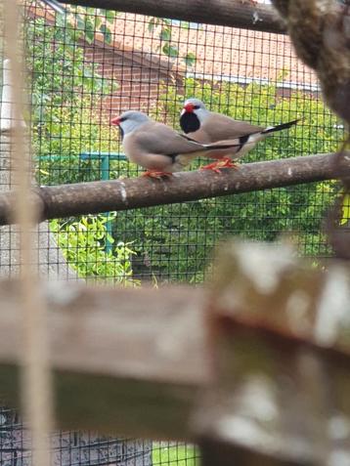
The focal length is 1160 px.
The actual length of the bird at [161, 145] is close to 135 mm.
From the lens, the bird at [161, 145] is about 1278 mm away.
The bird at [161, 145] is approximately 59 mm in width.
